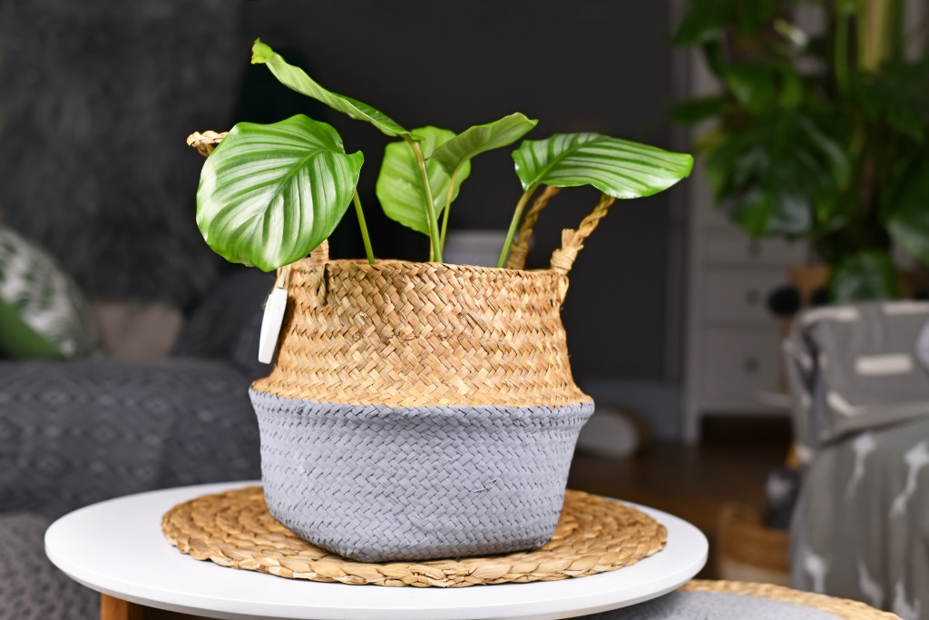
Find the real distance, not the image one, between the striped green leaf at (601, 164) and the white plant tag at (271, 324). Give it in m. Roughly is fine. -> 0.27
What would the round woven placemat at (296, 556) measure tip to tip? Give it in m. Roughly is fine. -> 0.37
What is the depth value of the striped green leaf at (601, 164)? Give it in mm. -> 1003
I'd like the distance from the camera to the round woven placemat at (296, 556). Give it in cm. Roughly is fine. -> 97
